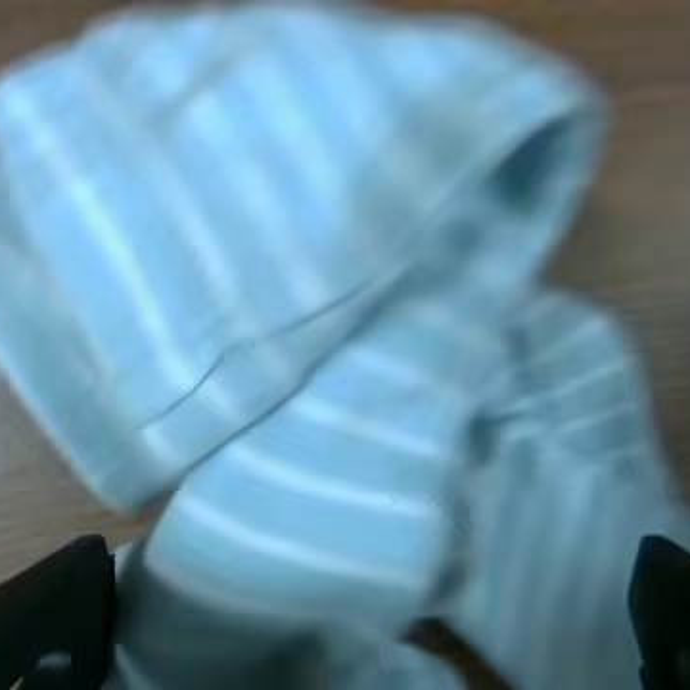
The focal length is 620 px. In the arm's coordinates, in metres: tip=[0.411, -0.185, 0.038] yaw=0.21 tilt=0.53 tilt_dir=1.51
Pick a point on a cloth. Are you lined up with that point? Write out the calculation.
Cloth: at (244, 230)
Going straight down, the gripper lands at: (373, 564)
Error right in the image ≈ -0.021 m
Error up in the image ≈ 0.051 m
Image right, in the arm's axes = (cos(yaw), sin(yaw)) = (cos(0.21), sin(0.21)) = (0.978, 0.208)
Image up, in the arm's axes = (-sin(yaw), cos(yaw)) = (-0.208, 0.978)
Move = error right × image right + error up × image up = -0.021 × (0.978, 0.208) + 0.051 × (-0.208, 0.978) = (-0.031, 0.046) m
Target = tip + move = (0.411, -0.185) + (-0.031, 0.046) = (0.380, -0.139) m
Distance to move = √((-0.031)² + 0.046²) = 0.055 m
Lined up (within 0.02 m)? 0.055 ≥ 0.02, so no
